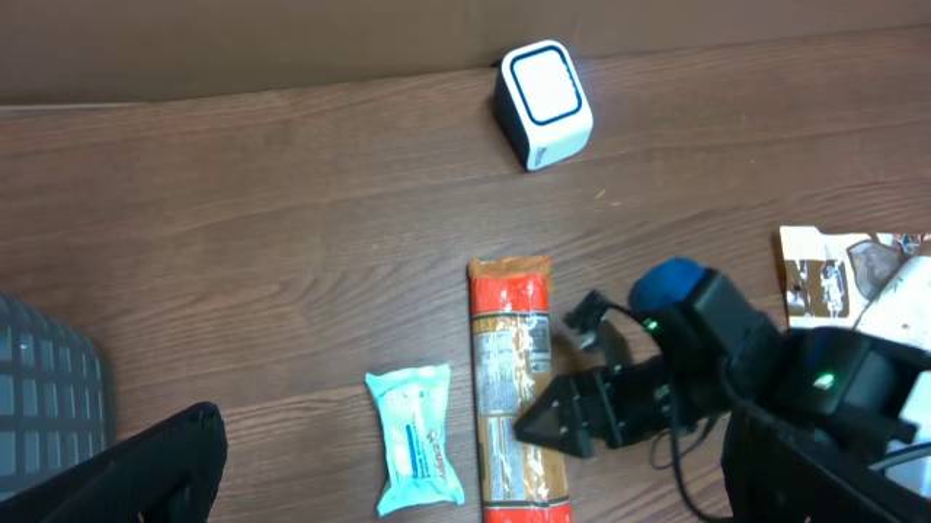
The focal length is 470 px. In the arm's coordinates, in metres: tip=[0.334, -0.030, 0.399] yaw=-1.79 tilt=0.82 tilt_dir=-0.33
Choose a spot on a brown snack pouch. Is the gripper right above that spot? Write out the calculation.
Brown snack pouch: pixel (525, 488)
Going straight down, the gripper lands at: (413, 437)
Offset right in the image ~ 0.105 m
Offset up in the image ~ -0.043 m
Image right, in the arm's axes = (cos(yaw), sin(yaw)) = (cos(-1.79), sin(-1.79)) = (-0.217, -0.976)
Image up, in the arm's axes = (-sin(yaw), cos(yaw)) = (0.976, -0.217)
Move = offset right * image right + offset up * image up = 0.105 * (-0.217, -0.976) + (-0.043) * (0.976, -0.217) = (-0.065, -0.093) m
Target = tip + move = (0.334, -0.030) + (-0.065, -0.093) = (0.269, -0.123) m
Distance to move = sqrt((-0.065)**2 + (-0.093)**2) = 0.113 m
Lined up (within 0.02 m)? 0.113 >= 0.02, so no
